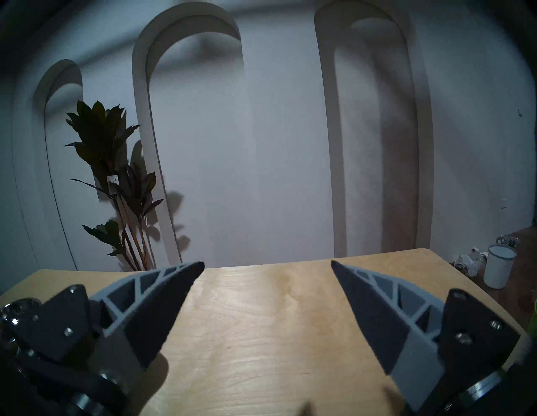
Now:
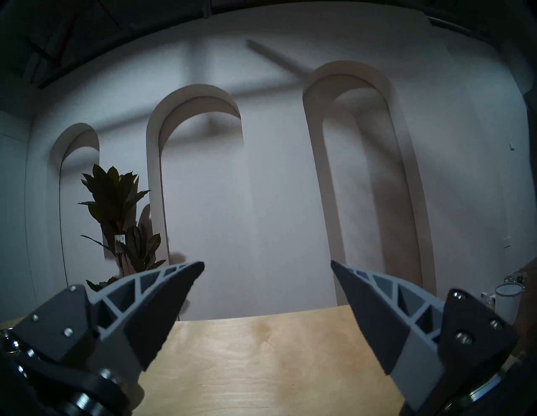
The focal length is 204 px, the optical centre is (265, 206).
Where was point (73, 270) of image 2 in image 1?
[68, 215]
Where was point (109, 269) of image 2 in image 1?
[105, 211]
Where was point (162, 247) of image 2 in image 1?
[158, 186]
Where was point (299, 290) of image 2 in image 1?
[298, 229]
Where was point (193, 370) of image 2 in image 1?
[217, 329]
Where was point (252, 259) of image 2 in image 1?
[251, 198]
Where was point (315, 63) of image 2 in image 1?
out of view
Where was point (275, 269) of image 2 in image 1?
[276, 209]
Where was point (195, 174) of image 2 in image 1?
[188, 105]
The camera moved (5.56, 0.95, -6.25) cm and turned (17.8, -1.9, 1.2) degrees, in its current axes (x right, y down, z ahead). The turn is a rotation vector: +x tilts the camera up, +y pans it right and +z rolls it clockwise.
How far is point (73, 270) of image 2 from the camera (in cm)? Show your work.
Match in image 1: (68, 215)
Lens distortion: too large to triangulate
Estimated depth ≈ 173.1 cm
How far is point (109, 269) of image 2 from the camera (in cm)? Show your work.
Match in image 1: (105, 211)
Lens distortion: too large to triangulate
Estimated depth ≈ 152.3 cm
